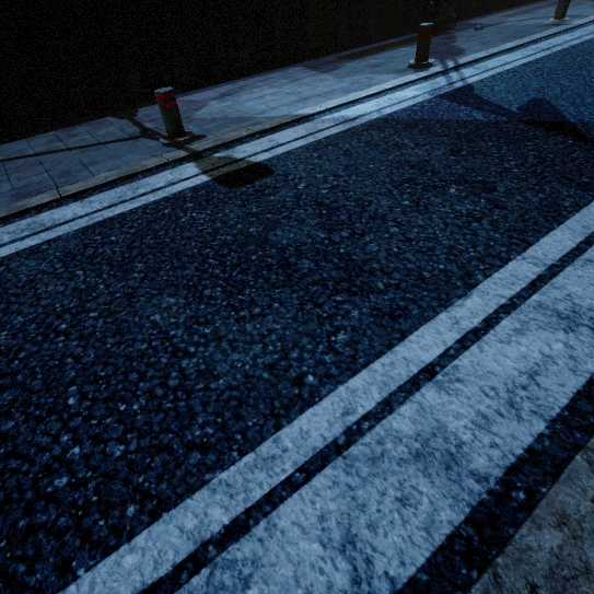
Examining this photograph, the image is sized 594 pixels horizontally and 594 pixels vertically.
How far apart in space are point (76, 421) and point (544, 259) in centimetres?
292

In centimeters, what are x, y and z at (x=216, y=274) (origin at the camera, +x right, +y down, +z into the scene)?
(-58, -16, 249)

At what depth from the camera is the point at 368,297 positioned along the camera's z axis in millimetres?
2207

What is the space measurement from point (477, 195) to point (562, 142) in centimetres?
151

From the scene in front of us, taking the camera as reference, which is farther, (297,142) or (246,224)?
(297,142)

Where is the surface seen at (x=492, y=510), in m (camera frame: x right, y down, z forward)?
(0.73, 0.81, 1.31)

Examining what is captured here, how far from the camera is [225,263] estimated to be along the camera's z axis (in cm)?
258

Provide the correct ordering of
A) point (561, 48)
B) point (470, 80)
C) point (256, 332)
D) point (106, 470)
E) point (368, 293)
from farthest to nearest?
1. point (561, 48)
2. point (470, 80)
3. point (368, 293)
4. point (256, 332)
5. point (106, 470)

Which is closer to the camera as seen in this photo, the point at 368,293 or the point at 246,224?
the point at 368,293

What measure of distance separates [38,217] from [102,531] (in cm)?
332

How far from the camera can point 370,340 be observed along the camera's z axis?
1939 millimetres

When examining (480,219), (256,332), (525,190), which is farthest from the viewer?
(525,190)

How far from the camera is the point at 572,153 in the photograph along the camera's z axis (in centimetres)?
354

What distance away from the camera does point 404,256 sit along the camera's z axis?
2496mm

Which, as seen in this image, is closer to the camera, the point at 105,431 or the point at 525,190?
the point at 105,431

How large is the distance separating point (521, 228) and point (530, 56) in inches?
239

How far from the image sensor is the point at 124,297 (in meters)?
2.36

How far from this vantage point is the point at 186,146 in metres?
4.61

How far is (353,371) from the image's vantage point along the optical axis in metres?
1.79

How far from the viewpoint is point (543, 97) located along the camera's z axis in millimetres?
4871

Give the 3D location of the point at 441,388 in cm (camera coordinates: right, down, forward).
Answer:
(69, 44, 169)

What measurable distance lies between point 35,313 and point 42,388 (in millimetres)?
728

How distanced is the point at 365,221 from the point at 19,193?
3876 mm
